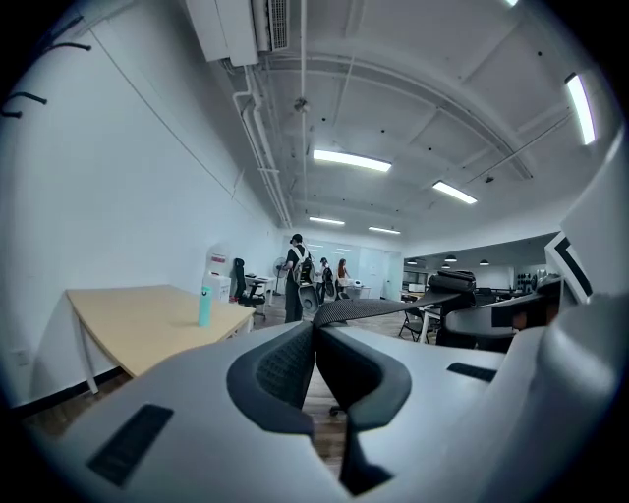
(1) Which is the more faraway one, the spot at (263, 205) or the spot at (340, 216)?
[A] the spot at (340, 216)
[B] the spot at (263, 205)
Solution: [A]
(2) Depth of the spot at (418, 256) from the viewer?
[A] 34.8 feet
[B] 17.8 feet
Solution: [B]
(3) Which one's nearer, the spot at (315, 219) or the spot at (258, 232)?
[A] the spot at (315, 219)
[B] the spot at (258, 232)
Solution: [B]
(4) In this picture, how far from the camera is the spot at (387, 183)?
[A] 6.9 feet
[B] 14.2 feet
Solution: [B]
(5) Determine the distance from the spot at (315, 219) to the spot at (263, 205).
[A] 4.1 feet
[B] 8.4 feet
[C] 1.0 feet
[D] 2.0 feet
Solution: [B]
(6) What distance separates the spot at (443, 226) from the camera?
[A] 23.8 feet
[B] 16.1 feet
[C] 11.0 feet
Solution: [B]
